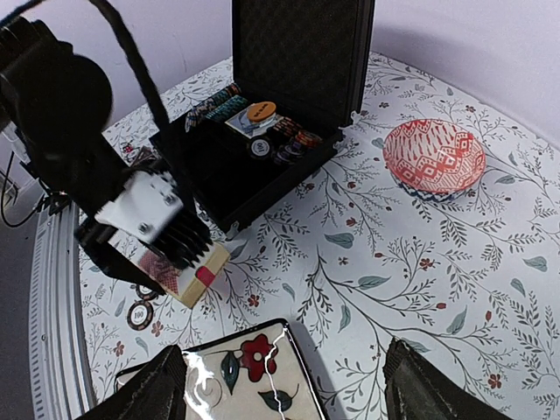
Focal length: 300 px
| depth of the open black case at <262, 194> (centimetres) | 34.7 |
| the point at <178, 140> depth estimate (centimetres) | 50.5 |
| depth excess of the point at <294, 379> over the point at <178, 199> (centimetres) | 4.4 |
| closer to viewer the point at <148, 31> vs the pink patterned bowl at <434, 157> | pink patterned bowl at <434, 157> |
